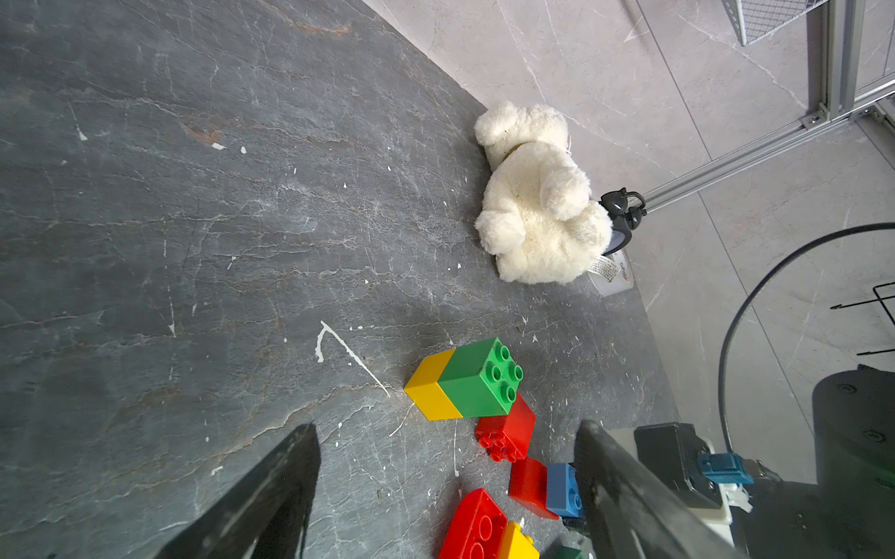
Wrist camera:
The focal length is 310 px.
Prompt: Which side of the photo, top or bottom, should a crop start from so that the white plush toy at 545,229 disappears before the green brick at 480,379?
Response: top

Prompt: If a banner gradually covered the image from the bottom up, which of the white plush toy at 545,229 or the green brick at 480,379 would be hidden first?
Response: the green brick

Prompt: Which would a lidar pulse from the camera bounce back from later: the white plush toy at 545,229 or the green brick at 480,379?
Response: the white plush toy

Prompt: With view-space z negative in front of the camera, would the green brick at 480,379 or the white plush toy at 545,229 have a z of smaller magnitude? Answer the white plush toy at 545,229 or the green brick at 480,379.
Response: the green brick

